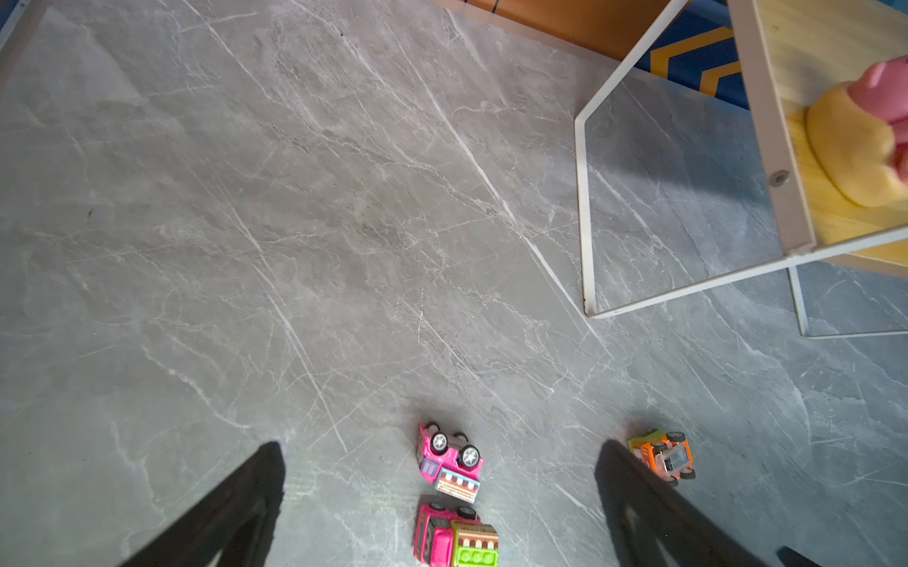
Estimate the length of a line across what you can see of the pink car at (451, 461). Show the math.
Actual span ≈ 4.6 cm
Edges: (417, 449), (479, 472)
Span in the image = √((479 - 417)² + (472 - 449)²) = 66 px
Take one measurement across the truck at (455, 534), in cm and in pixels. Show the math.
Actual span ≈ 5.5 cm
Edges: (414, 534), (497, 534)
Span in the image = 497 - 414 = 83 px
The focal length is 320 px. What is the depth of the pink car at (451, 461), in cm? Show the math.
Depth = focal length × actual span / span in the image = 320 × 4.6 / 66 = 22.3 cm
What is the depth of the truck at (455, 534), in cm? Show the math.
Depth = focal length × actual span / span in the image = 320 × 5.5 / 83 = 21.2 cm
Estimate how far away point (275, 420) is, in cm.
21.6
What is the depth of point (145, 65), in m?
0.250
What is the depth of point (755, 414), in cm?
31.7
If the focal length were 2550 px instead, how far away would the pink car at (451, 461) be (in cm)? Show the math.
Depth = focal length × actual span / span in the image = 2550 × 4.6 / 66 = 177.7 cm
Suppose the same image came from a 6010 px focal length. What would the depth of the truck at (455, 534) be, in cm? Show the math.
Depth = focal length × actual span / span in the image = 6010 × 5.5 / 83 = 398.3 cm
